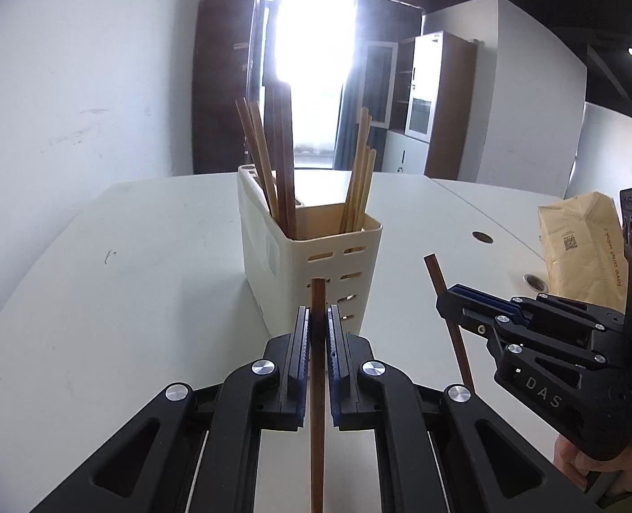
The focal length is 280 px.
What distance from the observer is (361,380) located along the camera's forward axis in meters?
0.079

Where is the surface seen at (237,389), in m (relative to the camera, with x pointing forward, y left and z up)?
(0.072, 0.023, -0.039)

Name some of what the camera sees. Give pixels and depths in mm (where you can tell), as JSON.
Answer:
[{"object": "dark brown chopstick", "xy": [317, 402]}, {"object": "white table", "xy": [133, 312], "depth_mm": 315}, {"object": "cream slotted utensil holder", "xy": [313, 249], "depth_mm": 188}, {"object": "brown paper bag", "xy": [583, 249]}]

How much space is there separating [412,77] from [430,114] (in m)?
0.536

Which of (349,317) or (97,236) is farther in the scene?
(97,236)

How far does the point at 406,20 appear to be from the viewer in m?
2.155

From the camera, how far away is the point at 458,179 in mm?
2277

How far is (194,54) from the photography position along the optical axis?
4.995 ft

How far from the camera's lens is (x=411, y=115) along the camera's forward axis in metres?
2.263

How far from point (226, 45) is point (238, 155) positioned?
920 millimetres

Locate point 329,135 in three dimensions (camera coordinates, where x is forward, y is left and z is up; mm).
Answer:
(3130, -158, 1462)

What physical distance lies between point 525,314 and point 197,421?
0.168 meters

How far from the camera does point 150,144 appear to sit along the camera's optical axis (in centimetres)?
112.3

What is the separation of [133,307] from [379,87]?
3091 millimetres

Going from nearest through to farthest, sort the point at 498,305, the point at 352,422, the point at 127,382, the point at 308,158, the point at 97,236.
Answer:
the point at 352,422 → the point at 498,305 → the point at 127,382 → the point at 97,236 → the point at 308,158

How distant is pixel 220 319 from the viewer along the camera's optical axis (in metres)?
0.332

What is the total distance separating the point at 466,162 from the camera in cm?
212.4

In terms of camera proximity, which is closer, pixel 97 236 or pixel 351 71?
pixel 97 236
